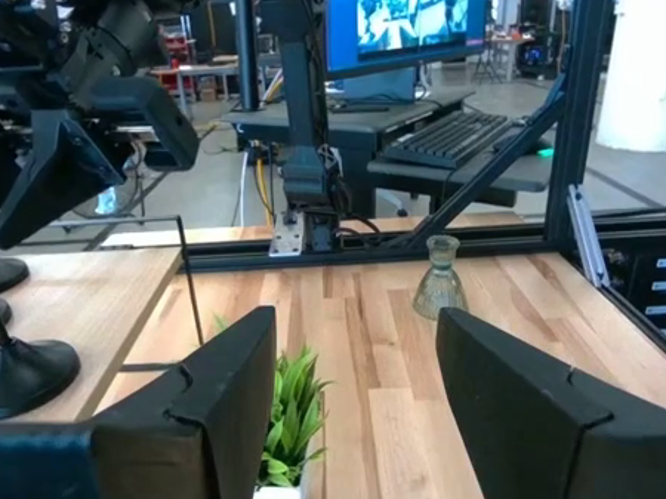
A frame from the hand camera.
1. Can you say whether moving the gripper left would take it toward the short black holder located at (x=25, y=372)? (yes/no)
Yes
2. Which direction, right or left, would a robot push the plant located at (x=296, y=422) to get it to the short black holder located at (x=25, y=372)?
left
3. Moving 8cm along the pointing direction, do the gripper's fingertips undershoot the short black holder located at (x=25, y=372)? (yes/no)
Yes
